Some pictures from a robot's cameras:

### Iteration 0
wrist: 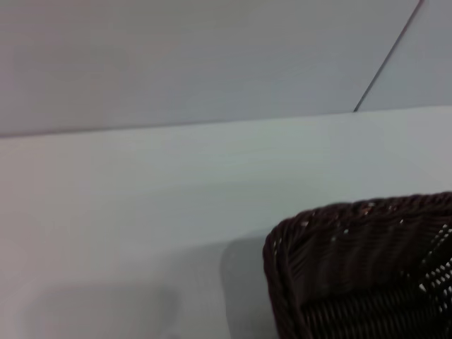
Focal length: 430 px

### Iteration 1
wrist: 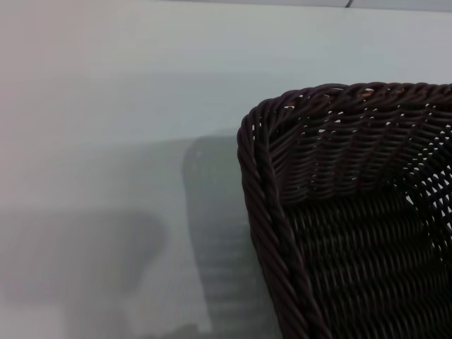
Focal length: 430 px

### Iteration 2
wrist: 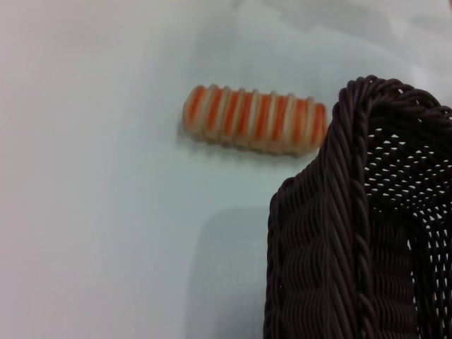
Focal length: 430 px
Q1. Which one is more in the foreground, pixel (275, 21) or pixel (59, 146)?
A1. Pixel (59, 146).

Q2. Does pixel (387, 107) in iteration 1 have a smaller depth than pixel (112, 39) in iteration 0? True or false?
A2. True.

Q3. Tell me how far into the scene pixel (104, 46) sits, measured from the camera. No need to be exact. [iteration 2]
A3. Approx. 272 millimetres.

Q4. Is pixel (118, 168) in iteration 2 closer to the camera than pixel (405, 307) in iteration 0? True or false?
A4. True.

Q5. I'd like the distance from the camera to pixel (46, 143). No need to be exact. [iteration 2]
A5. Approx. 235 millimetres.

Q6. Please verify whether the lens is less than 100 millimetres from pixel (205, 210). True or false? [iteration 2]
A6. False.

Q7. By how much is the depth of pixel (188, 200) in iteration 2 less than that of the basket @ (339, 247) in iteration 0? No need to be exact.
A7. 101 millimetres.

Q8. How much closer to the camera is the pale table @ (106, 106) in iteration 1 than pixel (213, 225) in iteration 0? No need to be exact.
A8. 71 millimetres.

